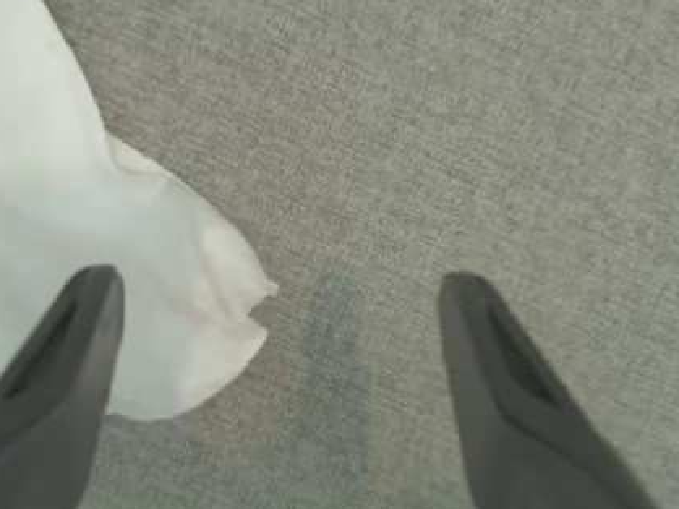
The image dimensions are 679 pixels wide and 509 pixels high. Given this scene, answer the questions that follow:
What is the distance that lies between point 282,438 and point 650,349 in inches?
3.29

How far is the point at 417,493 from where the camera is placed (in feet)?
0.571

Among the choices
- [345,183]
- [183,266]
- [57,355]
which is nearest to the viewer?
[57,355]

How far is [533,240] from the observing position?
0.583 ft

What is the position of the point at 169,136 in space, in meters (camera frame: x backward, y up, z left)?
(-0.159, 0.024, 0.035)

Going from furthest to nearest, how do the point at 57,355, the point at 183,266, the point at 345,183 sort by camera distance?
the point at 345,183 → the point at 183,266 → the point at 57,355

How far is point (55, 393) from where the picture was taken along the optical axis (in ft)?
0.273

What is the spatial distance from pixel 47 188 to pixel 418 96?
79 millimetres

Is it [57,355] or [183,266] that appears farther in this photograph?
[183,266]

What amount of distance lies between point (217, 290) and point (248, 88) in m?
0.044

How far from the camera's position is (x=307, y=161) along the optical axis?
165 millimetres

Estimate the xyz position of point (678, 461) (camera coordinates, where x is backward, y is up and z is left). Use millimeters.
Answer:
(-188, -46, -74)

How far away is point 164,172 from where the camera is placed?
15.4cm

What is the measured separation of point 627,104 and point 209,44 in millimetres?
93

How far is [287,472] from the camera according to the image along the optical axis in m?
0.167

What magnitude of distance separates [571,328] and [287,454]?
0.067 meters

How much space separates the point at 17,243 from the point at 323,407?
0.070 metres

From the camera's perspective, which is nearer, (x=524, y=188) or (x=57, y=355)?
(x=57, y=355)

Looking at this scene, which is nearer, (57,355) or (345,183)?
(57,355)

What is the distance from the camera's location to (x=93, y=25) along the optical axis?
0.155m

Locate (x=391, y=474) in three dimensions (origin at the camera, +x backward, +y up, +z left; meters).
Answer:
(-0.172, -0.046, -0.010)

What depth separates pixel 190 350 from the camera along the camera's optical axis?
14.3cm

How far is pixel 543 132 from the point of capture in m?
0.178
